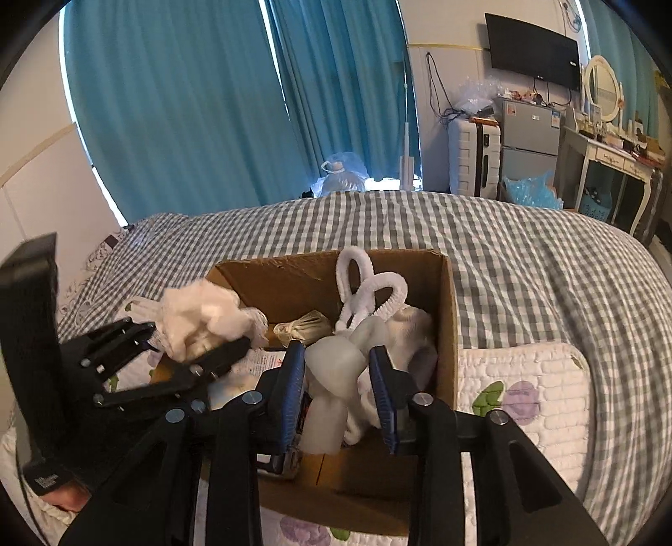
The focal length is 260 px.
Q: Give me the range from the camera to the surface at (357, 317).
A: 7.6 in
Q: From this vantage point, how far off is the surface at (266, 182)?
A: 61.0 in
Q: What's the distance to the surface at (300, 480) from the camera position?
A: 7.2 in
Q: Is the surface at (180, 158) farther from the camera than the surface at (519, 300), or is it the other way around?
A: the surface at (180, 158)
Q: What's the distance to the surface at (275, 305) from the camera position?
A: 10.8 in
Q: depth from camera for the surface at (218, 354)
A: 5.5 in
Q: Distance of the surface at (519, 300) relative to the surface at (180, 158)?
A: 50.8 in
